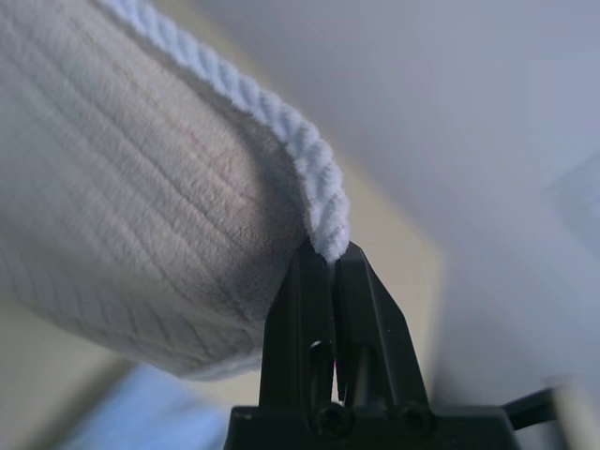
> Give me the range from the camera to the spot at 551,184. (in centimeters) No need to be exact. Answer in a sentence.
Looking through the camera, the spot at 551,184 is about 66 cm away.
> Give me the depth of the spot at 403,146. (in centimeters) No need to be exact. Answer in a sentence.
The range from the camera to the spot at 403,146 is 69 cm.
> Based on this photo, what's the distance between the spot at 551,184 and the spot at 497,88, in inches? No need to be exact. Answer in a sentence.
distance from the spot at 551,184 to the spot at 497,88 is roughly 8 in
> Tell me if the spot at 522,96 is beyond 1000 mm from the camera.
no
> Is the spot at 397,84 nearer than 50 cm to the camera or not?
no
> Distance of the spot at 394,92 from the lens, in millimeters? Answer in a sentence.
Seen from the camera, the spot at 394,92 lies at a depth of 630 mm.
